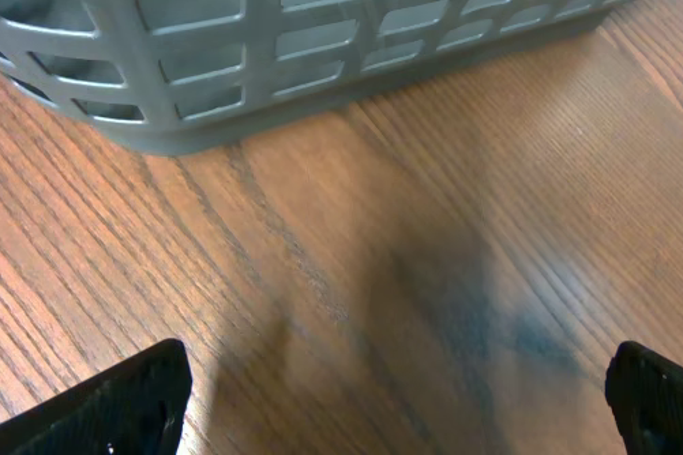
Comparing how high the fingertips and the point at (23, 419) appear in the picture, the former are higher.
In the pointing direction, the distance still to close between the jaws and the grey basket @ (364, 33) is 9.3 cm.
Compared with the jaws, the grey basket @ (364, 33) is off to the left.
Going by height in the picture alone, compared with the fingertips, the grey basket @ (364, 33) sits higher.
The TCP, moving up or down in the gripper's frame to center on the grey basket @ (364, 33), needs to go 6.0 cm up.
